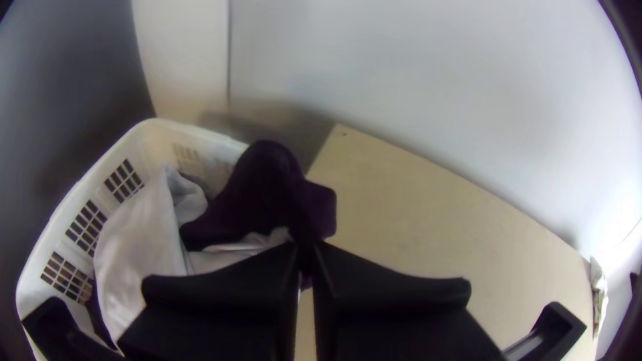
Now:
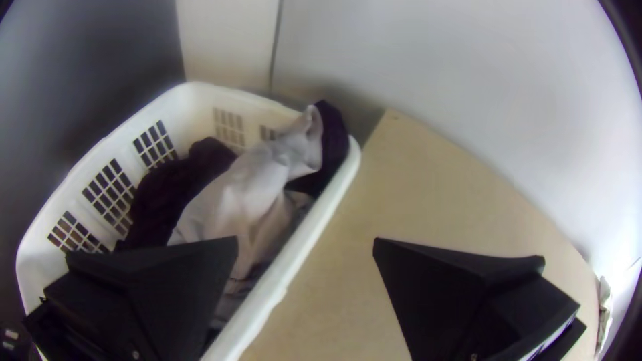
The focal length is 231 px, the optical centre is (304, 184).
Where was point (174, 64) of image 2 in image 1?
[141, 94]
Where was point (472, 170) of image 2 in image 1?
[427, 176]
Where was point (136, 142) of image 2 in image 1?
[107, 182]
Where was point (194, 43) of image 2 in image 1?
[156, 72]
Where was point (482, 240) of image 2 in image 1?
[438, 247]
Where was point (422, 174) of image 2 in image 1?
[370, 189]
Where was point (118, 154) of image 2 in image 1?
[92, 195]
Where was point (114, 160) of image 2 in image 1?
[89, 201]
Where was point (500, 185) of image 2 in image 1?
[460, 186]
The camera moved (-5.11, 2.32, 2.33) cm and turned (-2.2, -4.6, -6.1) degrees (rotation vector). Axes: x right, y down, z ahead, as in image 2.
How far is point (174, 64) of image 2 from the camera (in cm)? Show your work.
In image 1: (141, 94)
Lens distortion: too large to triangulate
Estimated depth ≈ 84.2 cm
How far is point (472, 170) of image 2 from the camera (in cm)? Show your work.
In image 1: (427, 176)
Lens distortion: too large to triangulate
Estimated depth ≈ 35.0 cm
